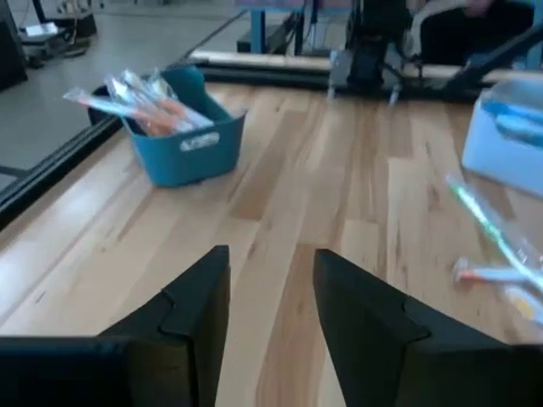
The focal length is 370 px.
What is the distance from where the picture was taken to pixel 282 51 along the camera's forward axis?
2369 mm

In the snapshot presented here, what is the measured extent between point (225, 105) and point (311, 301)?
430 mm

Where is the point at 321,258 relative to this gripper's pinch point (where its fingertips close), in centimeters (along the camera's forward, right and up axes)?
(-0.8, 1.3, 0.5)

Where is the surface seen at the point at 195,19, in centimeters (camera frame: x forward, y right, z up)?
(478.9, -102.0, 244.1)

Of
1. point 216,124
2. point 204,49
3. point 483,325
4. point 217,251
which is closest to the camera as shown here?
point 217,251

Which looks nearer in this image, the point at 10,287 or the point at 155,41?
the point at 10,287

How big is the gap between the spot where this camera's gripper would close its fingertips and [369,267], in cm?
27.0

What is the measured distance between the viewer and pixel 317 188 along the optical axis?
459 mm

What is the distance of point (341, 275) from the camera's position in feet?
0.280

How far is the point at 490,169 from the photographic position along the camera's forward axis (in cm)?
47.0

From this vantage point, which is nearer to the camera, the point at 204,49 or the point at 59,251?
the point at 59,251

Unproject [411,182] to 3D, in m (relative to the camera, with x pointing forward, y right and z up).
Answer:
(0.472, 0.172, 0.026)

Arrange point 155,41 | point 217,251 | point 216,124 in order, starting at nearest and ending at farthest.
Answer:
point 217,251, point 216,124, point 155,41

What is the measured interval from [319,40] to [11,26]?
8.633 feet

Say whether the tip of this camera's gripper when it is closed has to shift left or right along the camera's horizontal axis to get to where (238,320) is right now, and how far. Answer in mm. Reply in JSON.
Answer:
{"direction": "left", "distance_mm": 29}

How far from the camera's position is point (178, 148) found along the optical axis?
0.412 m

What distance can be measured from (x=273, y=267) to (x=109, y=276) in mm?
160

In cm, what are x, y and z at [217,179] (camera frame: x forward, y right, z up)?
(47.2, -7.1, 3.1)

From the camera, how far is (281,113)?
625 mm

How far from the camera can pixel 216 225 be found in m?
0.403

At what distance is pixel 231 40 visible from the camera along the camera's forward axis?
3.961m

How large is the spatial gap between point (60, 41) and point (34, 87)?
1.015m

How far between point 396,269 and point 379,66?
0.434 meters

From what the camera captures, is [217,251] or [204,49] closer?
[217,251]

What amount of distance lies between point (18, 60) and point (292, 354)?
386.9cm

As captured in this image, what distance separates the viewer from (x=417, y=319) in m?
0.066

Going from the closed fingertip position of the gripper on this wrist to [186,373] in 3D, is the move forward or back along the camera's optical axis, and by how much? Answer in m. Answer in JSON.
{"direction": "back", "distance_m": 0.056}
